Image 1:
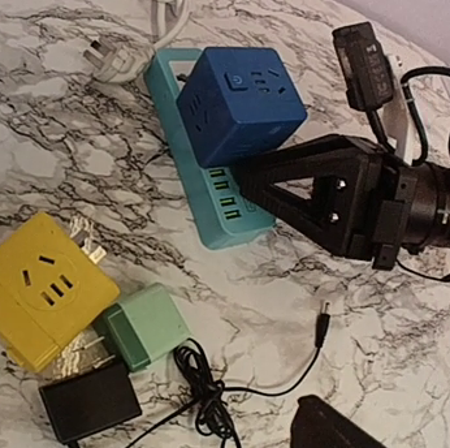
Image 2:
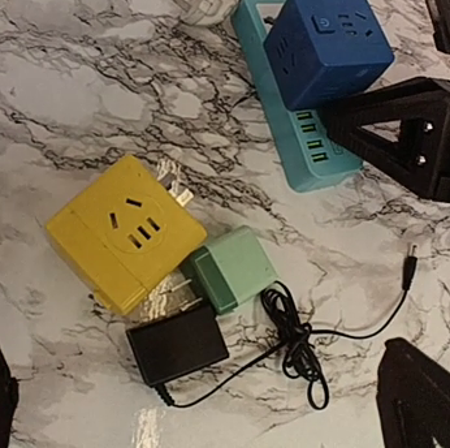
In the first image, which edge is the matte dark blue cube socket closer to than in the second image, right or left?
left
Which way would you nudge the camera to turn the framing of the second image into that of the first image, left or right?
right
